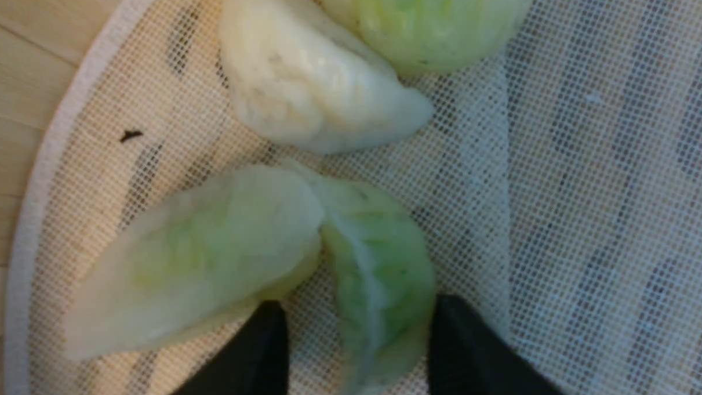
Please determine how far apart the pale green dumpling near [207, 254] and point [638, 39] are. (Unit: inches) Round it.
4 in
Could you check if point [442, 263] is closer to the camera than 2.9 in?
no
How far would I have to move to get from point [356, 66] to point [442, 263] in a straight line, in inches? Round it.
2 in
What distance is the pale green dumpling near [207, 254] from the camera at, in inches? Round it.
4 in
